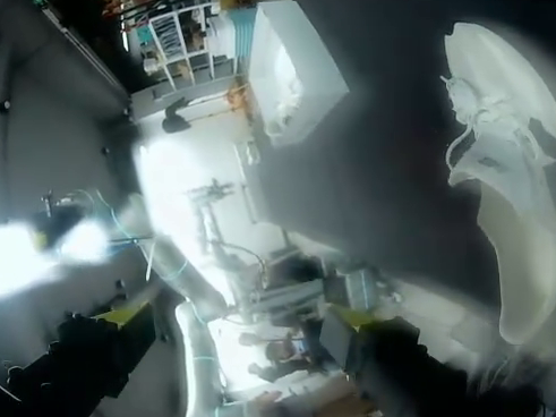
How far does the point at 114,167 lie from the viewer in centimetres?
417.3

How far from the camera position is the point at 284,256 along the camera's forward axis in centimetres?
438.3

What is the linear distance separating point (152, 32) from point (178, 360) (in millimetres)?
6165

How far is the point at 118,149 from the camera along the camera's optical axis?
14.121ft

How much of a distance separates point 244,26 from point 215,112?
9.716ft

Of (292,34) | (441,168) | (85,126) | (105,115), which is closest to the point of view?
(441,168)

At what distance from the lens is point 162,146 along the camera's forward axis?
14.808ft

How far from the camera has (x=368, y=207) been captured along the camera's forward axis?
0.518 metres

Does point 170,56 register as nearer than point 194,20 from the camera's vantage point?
No

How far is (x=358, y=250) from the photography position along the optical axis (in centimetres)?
62.4

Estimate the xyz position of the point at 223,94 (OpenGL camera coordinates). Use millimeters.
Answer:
(-1091, 2470, -4652)

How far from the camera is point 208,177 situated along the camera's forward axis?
462.5 centimetres

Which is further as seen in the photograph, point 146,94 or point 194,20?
point 146,94

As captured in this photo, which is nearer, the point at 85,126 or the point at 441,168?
the point at 441,168

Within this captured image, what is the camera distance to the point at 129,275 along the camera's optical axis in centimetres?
369.5

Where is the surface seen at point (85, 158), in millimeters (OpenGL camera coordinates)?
(-3190, 924, -3013)

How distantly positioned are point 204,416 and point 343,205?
0.654 metres

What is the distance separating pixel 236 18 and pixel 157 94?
3.413m

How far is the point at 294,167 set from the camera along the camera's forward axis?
0.952 metres

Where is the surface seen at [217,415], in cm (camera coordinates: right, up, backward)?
(-11.9, -48.6, -39.4)

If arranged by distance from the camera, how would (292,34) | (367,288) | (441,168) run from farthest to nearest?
(367,288) > (292,34) > (441,168)

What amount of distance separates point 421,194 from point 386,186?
0.313ft

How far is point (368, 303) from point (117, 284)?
376.8cm
